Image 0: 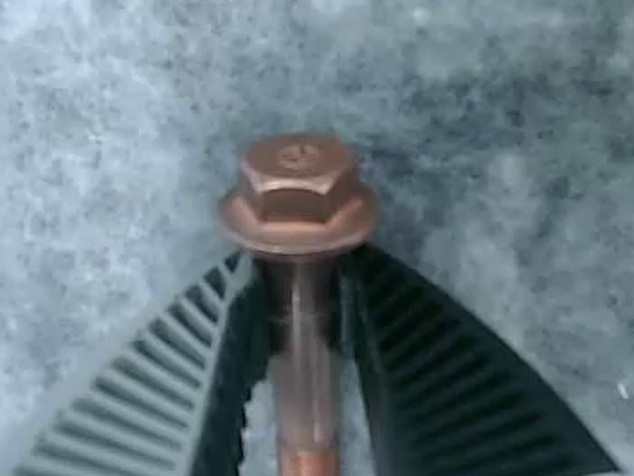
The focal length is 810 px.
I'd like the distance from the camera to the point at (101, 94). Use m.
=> 0.121 m from the camera.
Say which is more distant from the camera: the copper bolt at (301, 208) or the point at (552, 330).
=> The point at (552, 330), I'd say.
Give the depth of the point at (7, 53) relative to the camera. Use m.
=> That's 0.119 m.
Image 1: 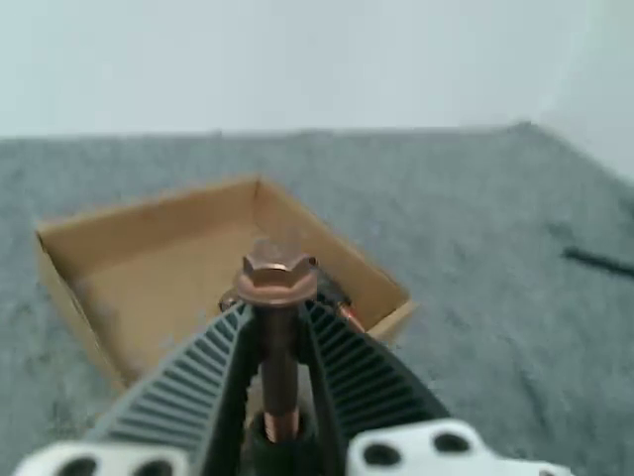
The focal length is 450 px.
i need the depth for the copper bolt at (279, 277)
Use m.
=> Depth: 0.103 m.
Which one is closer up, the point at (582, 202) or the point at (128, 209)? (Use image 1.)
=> The point at (128, 209) is closer to the camera.
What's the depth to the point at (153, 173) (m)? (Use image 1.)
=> 0.367 m from the camera.
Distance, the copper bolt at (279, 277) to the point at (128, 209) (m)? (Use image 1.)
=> Roughly 0.186 m.
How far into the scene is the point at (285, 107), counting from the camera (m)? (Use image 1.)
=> Around 0.466 m.
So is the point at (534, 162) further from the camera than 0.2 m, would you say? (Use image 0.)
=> No
